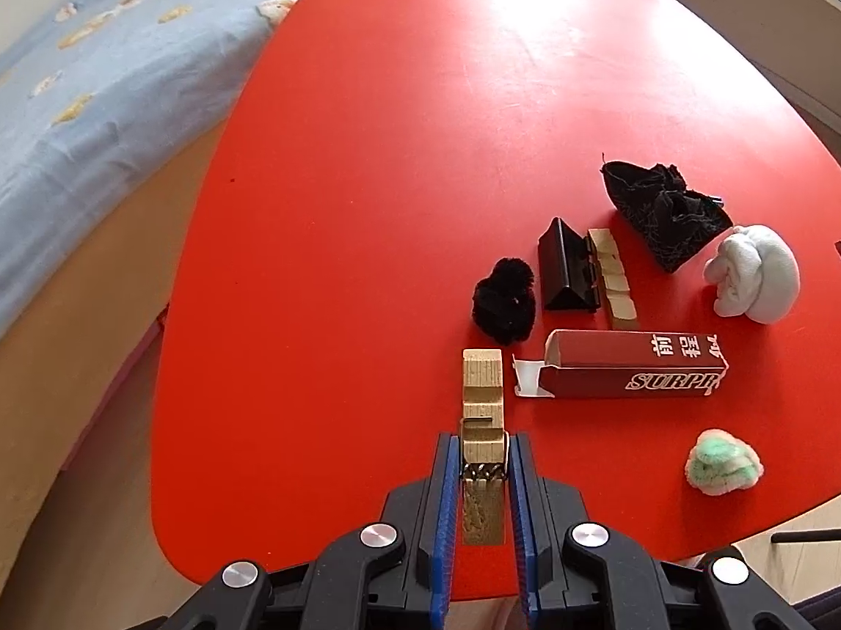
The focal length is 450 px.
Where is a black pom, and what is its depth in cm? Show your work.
Pixel: (505, 300)
Edges: (504, 257), (504, 347)
Size in pixels = 347 - 257 = 90 px
Physical size ~ 3.6 cm
Distance from the camera = focal length * physical size / size in pixels = 450 * 3.6 / 90 = 18.0 cm
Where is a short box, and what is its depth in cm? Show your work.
Pixel: (626, 362)
Edges: (632, 331), (632, 397)
Size in pixels = 397 - 331 = 66 px
Physical size ~ 2.7 cm
Distance from the camera = focal length * physical size / size in pixels = 450 * 2.7 / 66 = 18.4 cm
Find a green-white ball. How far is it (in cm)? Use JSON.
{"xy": [724, 461], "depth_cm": 15.0}
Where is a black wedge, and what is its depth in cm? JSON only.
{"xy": [563, 274], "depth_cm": 18.6}
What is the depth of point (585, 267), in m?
0.202
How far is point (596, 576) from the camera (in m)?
0.071
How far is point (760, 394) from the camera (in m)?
0.188
